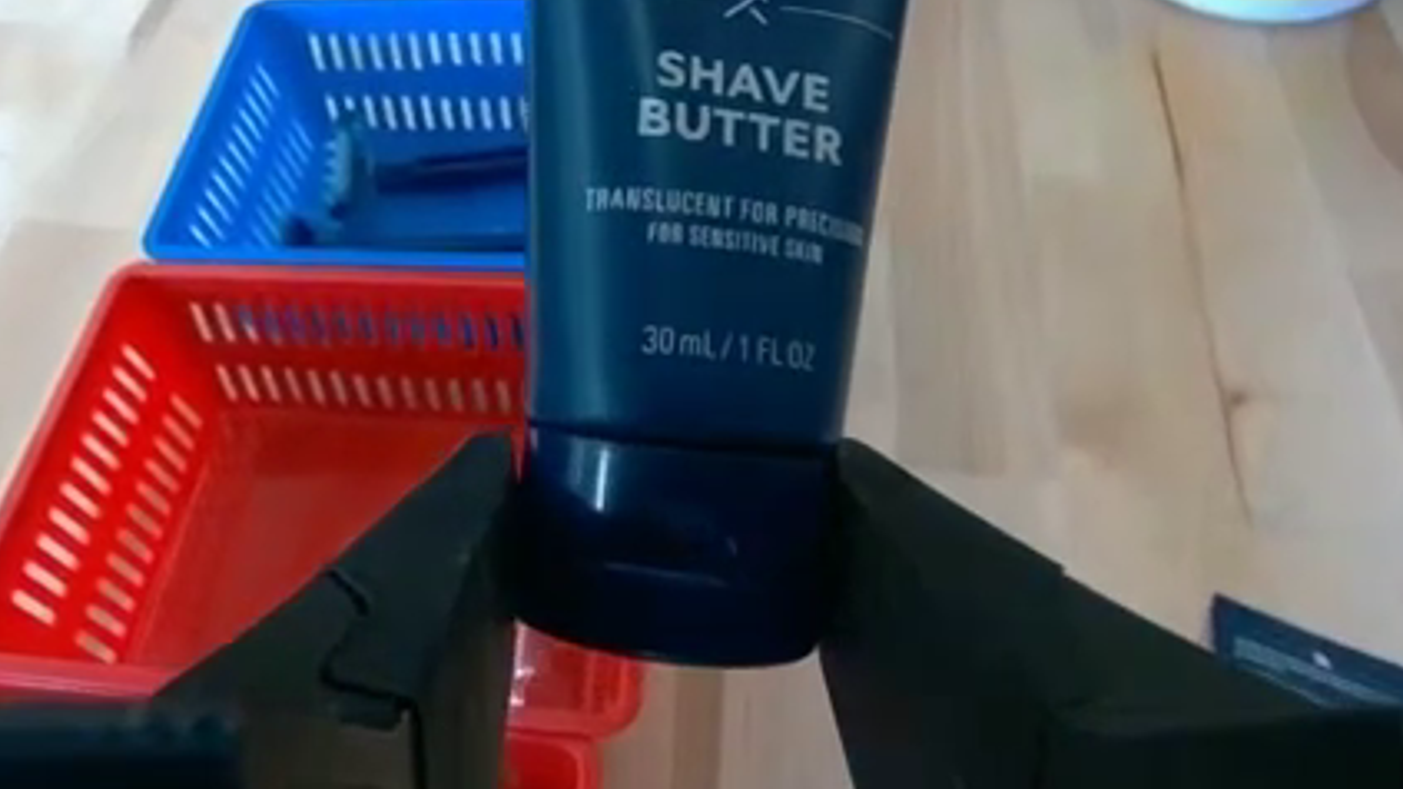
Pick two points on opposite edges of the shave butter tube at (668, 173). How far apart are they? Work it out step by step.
Real size ≈ 3.0 cm
Opposite edges: (532, 171), (877, 178)
Size in the image = √((877 − 532)² + (178 − 171)²) = 345 px
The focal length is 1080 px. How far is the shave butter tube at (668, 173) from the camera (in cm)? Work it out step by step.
Depth = focal length × real size / size in the image = 1080 × 3.0 / 345 = 9.4 cm
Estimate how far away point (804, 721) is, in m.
0.270
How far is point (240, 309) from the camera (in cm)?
30.1
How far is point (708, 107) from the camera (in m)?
0.088
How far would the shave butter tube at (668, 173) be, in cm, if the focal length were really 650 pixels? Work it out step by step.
Depth = focal length × real size / size in the image = 650 × 3.0 / 345 = 5.7 cm
